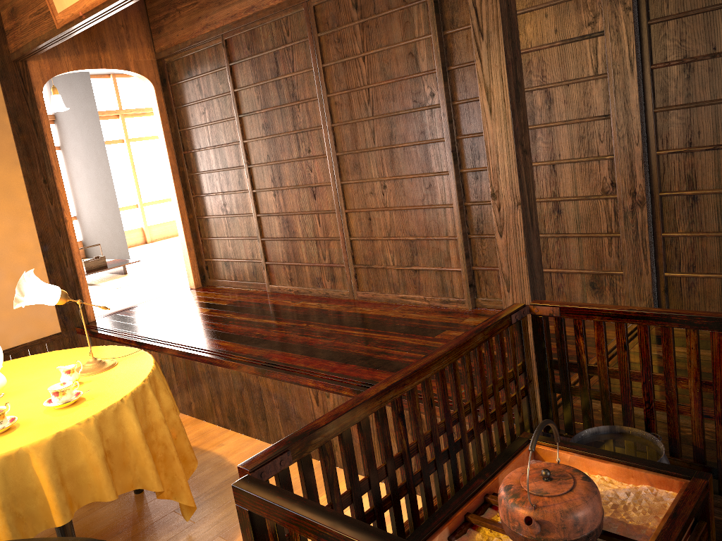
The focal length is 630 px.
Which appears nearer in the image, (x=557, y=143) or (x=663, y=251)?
(x=663, y=251)

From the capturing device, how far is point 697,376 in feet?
5.54

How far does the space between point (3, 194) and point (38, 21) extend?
1244 mm

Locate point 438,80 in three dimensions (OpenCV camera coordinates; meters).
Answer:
(0.44, -0.96, 3.49)

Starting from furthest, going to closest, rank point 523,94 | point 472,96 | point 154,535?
point 472,96
point 154,535
point 523,94

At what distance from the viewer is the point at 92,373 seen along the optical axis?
8.96ft

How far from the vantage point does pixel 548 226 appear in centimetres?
332

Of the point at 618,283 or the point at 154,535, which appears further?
the point at 618,283

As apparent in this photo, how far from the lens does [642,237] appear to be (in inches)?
116

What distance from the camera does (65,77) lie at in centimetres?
821

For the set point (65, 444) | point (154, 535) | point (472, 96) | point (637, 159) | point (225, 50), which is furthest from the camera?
point (225, 50)

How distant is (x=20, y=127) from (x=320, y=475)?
3.38m

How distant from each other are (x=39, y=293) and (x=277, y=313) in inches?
57.8

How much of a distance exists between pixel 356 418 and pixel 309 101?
315 centimetres

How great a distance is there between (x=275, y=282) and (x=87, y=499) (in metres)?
2.81

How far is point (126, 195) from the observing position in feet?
45.6

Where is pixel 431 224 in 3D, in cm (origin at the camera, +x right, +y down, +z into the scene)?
(42, -17, 378)

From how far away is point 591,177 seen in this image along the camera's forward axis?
10.2ft

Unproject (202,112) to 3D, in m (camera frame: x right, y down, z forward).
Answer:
(-1.30, -1.15, 5.15)

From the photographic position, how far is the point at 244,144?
15.7 feet

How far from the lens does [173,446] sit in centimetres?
260

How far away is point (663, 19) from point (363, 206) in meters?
2.04
